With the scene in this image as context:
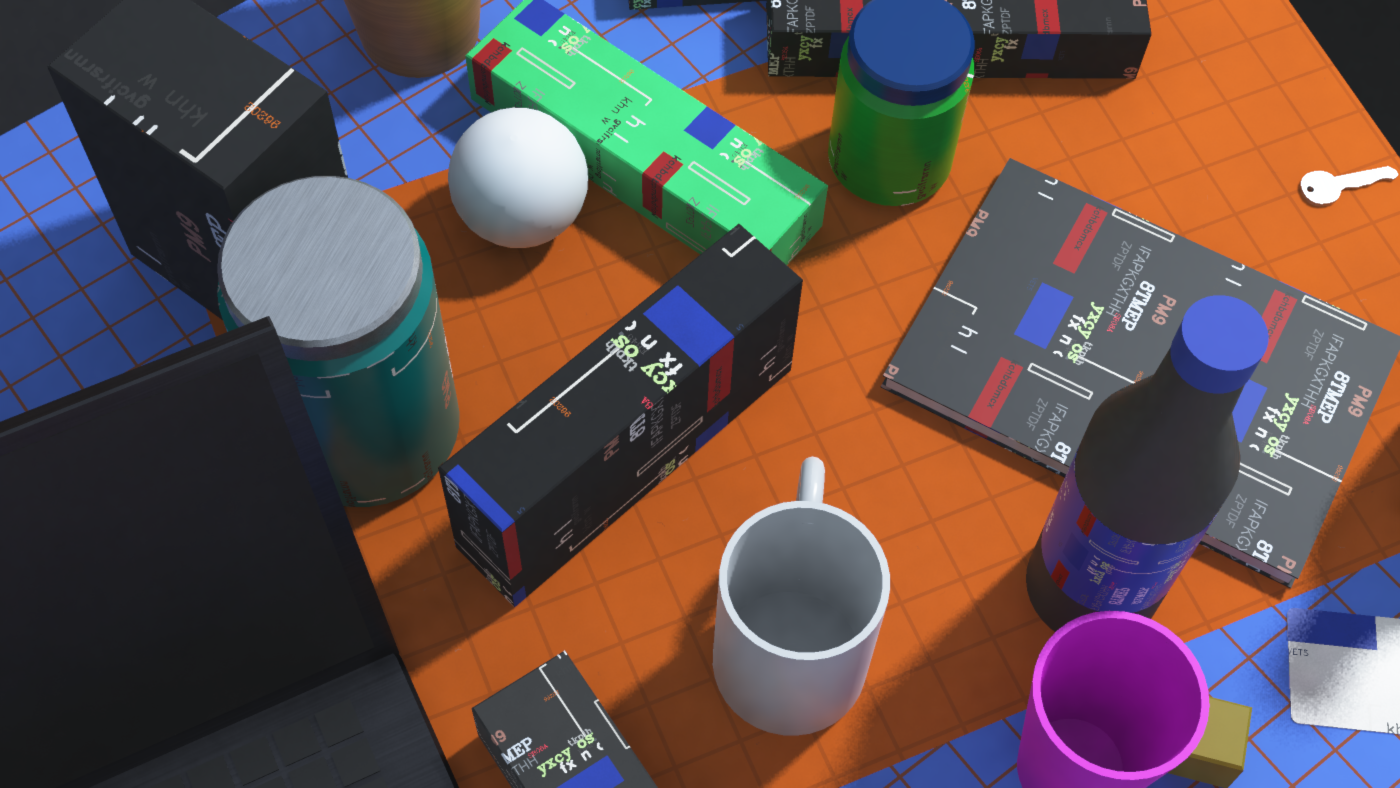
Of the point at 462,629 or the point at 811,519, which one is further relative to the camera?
the point at 462,629

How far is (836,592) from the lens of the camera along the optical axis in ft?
2.810

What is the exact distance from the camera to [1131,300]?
0.939 metres

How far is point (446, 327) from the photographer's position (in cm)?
93.8

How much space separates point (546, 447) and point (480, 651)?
0.108 meters

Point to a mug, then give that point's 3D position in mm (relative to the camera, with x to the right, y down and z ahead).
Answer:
(798,605), at (44, 94, 872)

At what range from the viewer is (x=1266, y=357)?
3.040 ft

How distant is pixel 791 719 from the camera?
829 mm

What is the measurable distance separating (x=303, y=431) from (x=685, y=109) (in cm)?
29.3

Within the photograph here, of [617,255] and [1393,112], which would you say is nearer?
[617,255]

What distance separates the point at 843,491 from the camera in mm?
903

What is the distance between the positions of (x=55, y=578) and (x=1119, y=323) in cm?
49.4

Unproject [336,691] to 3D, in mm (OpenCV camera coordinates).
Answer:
(-156, 128, 841)

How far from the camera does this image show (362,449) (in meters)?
0.837

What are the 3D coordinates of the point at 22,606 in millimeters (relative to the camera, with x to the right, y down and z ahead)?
(-257, 80, 743)

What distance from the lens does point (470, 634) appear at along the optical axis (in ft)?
2.843

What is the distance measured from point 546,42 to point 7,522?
0.381 metres

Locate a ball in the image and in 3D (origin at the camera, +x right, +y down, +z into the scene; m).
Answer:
[517, 177], at (-0.084, -0.100, 0.906)

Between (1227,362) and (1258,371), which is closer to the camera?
(1227,362)
